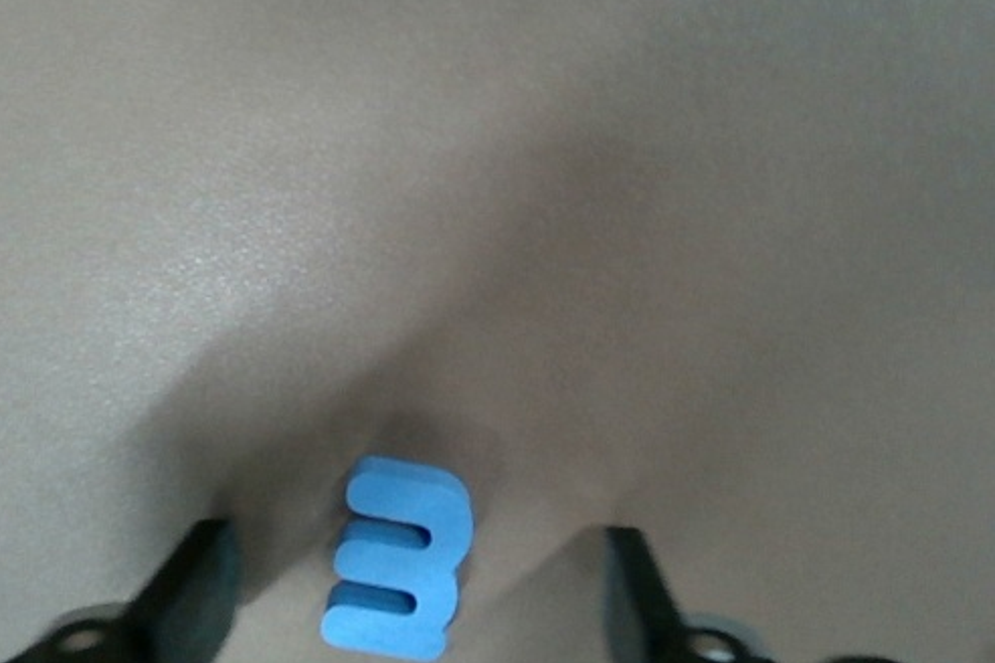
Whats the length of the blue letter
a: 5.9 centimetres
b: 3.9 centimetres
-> b
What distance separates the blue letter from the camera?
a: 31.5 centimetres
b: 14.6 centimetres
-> b
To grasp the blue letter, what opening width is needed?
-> 2.3 centimetres.
